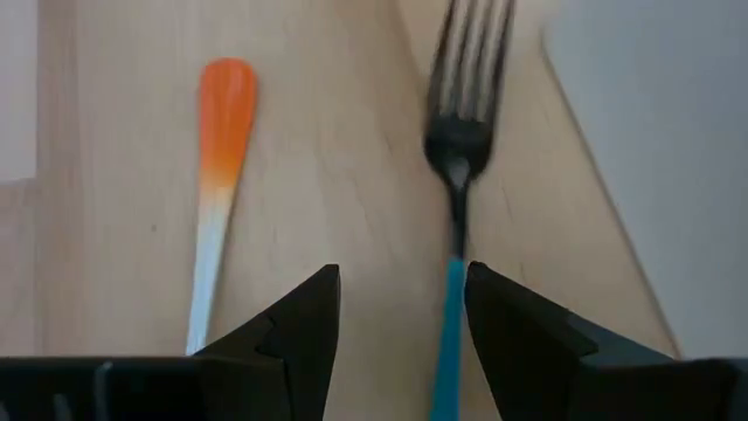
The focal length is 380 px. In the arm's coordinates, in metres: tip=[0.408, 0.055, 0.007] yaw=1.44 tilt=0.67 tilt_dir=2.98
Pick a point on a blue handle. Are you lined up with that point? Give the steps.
Blue handle: at (450, 333)
Spot straight below the gripper: (401, 284)
Gap right in the picture ≈ 0.015 m
Gap up in the picture ≈ -0.015 m
Picture right, in the arm's axes = (cos(yaw), sin(yaw)) = (cos(1.44), sin(1.44)) = (0.130, 0.991)
Picture up, in the arm's axes = (-sin(yaw), cos(yaw)) = (-0.991, 0.130)
Move = gap right · picture right + gap up · picture up = 0.015 · (0.130, 0.991) + (-0.015) · (-0.991, 0.130) = (0.017, 0.013) m
New position = tip + move = (0.408, 0.055) + (0.017, 0.013) = (0.425, 0.068) m
Distance to move = √(0.017² + 0.013²) = 0.021 m
Lined up (within 0.02 m)? 0.021 ≥ 0.02, so no
